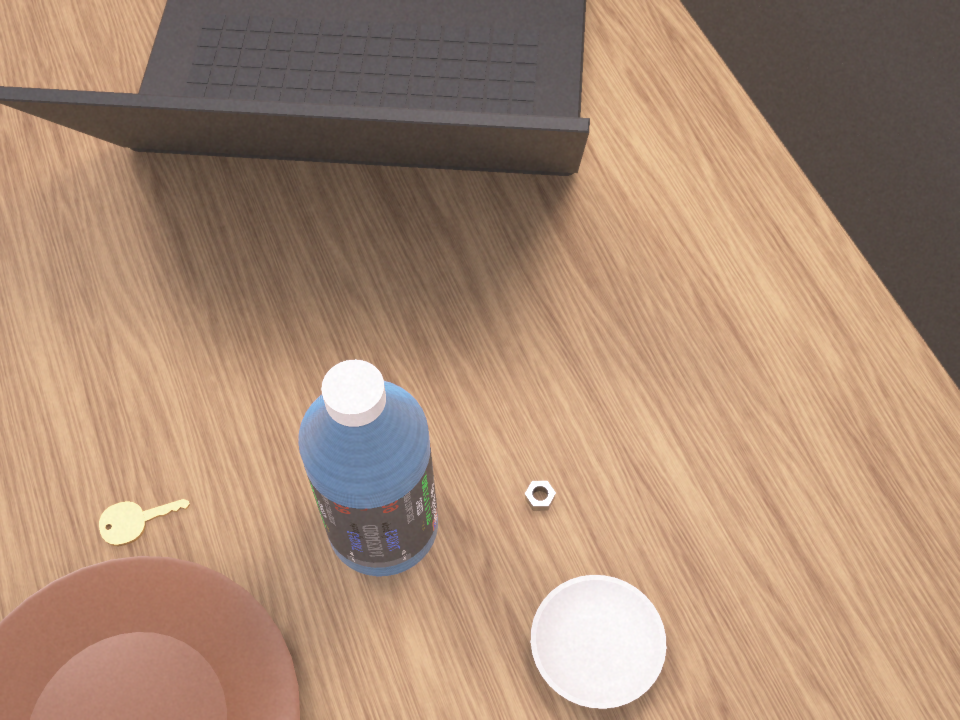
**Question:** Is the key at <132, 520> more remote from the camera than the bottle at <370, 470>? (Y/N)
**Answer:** Y

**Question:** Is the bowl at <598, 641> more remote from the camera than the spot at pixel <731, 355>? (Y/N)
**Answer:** N

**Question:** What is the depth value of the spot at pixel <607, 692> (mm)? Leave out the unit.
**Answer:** 641

